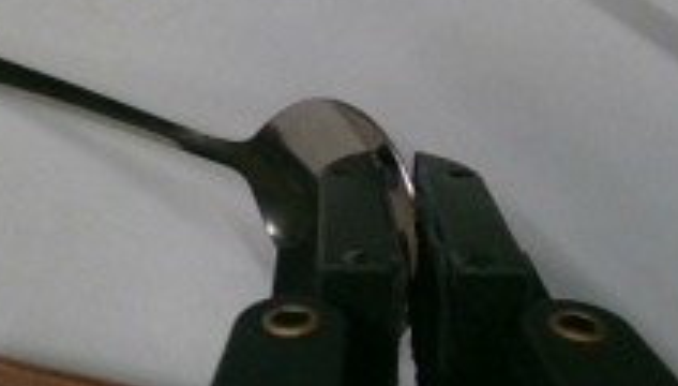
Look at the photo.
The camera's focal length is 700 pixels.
Q: Estimate, in the real 3D scene, the distance from the spoon at x=313, y=146 to the surface at x=175, y=355. No need to be exact. Reply in plain English.
A: About 5 centimeters apart.
Q: From this vantage point, how far off is the spoon at x=313, y=146? No need to be exact. Reply in plain English.
A: Around 14 centimeters.
Q: Depth ordering question: the surface at x=518, y=287 in front of the surface at x=53, y=303 relative to the camera?
A: Yes.
Q: Estimate how far the surface at x=17, y=246 lies from the surface at x=518, y=287 in the physical scene. No need to be exact. Reply in plain English.
A: roughly 12 centimeters
Q: What's the distance to the surface at x=673, y=287 from the camera position? No need to be exact. Reply in plain English.
A: 13 centimeters or so.
Q: Looking at this photo, what's the depth of the surface at x=17, y=246? No need to be exact. Reply in plain English.
A: Depth: 15 centimeters.
